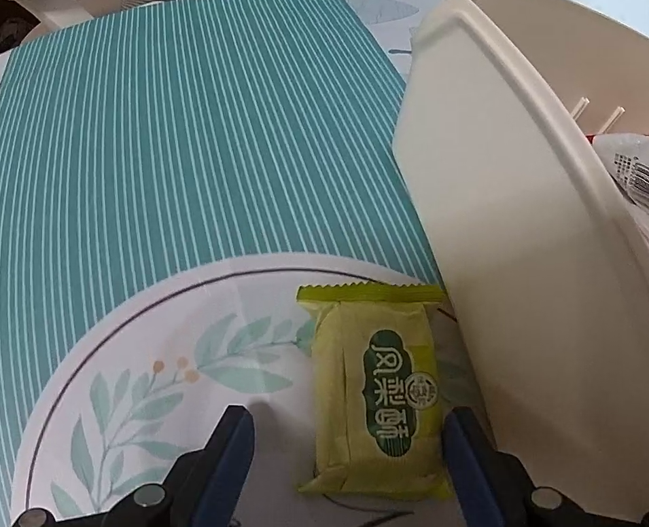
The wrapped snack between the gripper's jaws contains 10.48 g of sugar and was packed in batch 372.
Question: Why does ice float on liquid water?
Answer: Ice floats because it is less dense than liquid water.

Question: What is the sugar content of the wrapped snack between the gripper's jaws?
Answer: 10.48 g

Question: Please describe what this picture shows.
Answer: A small wrapped snack lies between the dark jaws of a gripper on a surface with a leaf pattern and teal stripes, beside a cream-coloured plastic container.

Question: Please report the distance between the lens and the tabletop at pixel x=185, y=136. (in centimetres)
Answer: About 17 cm

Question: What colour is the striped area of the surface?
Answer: Teal with pale stripes

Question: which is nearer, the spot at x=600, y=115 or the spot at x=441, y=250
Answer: The spot at x=441, y=250

